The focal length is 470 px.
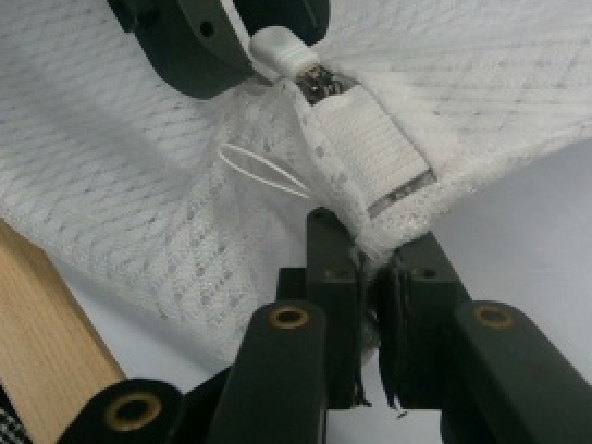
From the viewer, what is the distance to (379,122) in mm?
89

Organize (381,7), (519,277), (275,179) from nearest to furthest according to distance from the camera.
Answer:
(275,179) → (519,277) → (381,7)

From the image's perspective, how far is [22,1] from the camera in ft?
0.63

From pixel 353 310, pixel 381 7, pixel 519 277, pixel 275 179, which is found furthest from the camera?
pixel 381 7

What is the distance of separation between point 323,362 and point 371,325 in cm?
2.9

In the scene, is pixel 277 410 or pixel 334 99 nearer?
pixel 277 410

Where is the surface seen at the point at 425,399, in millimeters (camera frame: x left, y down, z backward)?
(-21, 29, -77)

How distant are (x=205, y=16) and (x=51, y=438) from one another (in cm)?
12.4

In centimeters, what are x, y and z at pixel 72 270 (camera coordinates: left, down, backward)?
(7.0, 1.5, -15.2)

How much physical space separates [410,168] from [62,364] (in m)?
0.12

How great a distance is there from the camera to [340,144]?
0.09m

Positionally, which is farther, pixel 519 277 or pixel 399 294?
pixel 519 277

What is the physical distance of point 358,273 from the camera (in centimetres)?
8.3

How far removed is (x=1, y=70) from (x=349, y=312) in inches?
6.95

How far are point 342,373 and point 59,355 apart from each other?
108mm

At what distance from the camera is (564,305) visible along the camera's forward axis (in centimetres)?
13.7

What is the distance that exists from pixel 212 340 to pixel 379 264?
0.05 metres

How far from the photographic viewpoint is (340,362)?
7.6 cm

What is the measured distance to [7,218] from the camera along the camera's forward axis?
15.9 cm

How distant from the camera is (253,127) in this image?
11.4 centimetres

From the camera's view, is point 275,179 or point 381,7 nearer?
point 275,179

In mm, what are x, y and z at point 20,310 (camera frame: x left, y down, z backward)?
(87, 28, -154)

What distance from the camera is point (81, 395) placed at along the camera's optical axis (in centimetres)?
14.2
